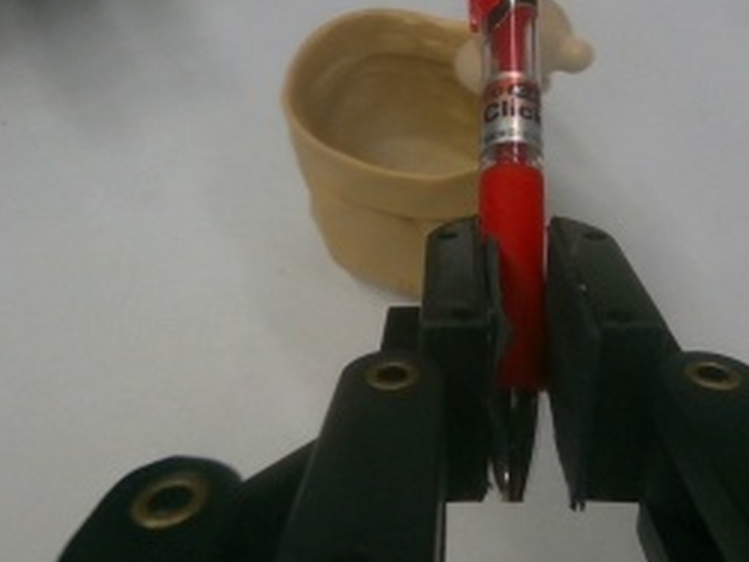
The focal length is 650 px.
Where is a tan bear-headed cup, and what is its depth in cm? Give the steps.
Position in the image: (375, 99)
Edges: (380, 10), (380, 286)
Size in the image = 286 - 10 = 276 px
Actual size ≈ 9.2 cm
Distance = focal length * actual size / size in the image = 650 * 9.2 / 276 = 21.7 cm
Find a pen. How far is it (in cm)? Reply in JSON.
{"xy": [509, 182], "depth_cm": 9.5}
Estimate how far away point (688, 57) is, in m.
0.311
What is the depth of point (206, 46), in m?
0.312
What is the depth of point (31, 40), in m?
0.313
